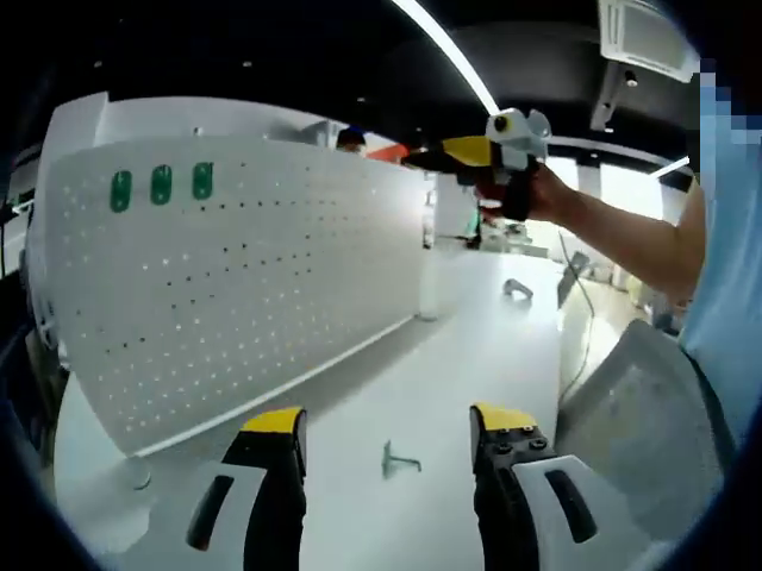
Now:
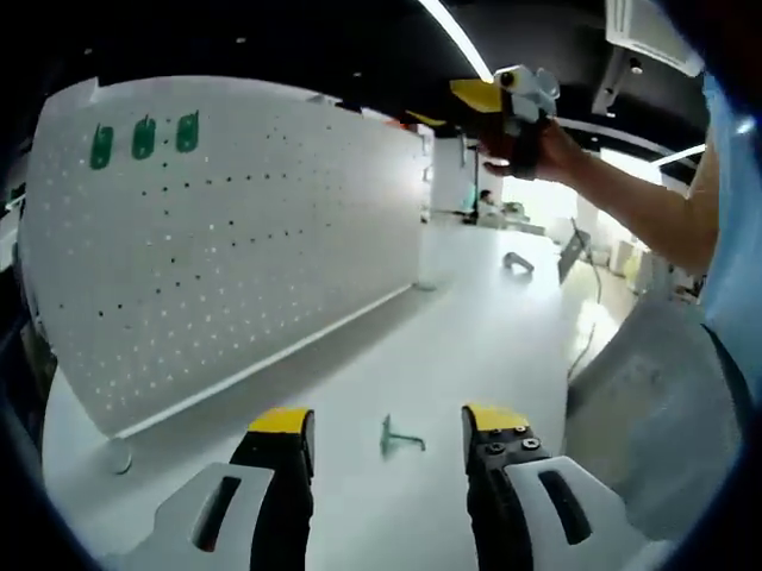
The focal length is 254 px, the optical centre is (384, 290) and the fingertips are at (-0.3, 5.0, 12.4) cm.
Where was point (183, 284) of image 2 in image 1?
[201, 321]
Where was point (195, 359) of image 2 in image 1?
[212, 389]
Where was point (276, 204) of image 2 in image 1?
[285, 241]
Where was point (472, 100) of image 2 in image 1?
[462, 157]
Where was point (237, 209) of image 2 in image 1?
[248, 248]
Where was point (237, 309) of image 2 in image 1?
[251, 345]
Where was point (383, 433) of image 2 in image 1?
[384, 456]
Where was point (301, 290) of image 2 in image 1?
[310, 324]
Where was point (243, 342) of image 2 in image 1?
[256, 374]
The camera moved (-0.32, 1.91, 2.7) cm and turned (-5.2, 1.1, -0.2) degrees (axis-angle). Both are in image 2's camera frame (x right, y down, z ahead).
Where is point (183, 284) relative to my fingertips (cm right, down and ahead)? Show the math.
Match in image 1: (201, 321)
Lens distortion: too large to triangulate
Estimated depth ~ 21.1 cm
Right of the camera ~ -21.7 cm
Down from the camera ~ -0.6 cm
Offset = (right, down, depth) - fingertips = (-21.7, -0.6, 21.1) - (-0.3, 5.0, 12.4) = (-21.4, -5.6, 8.7) cm
Is that point where the fingertips would close? no
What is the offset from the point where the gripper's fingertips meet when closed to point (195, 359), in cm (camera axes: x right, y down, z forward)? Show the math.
Match in image 1: (212, 389)
Lens distortion: too large to triangulate
Estimated depth ~ 23.4 cm
Right of the camera ~ -22.7 cm
Down from the camera ~ 8.4 cm
Offset = (right, down, depth) - fingertips = (-22.7, 8.4, 23.4) - (-0.3, 5.0, 12.4) = (-22.4, 3.4, 11.0) cm
Is that point where the fingertips would close? no
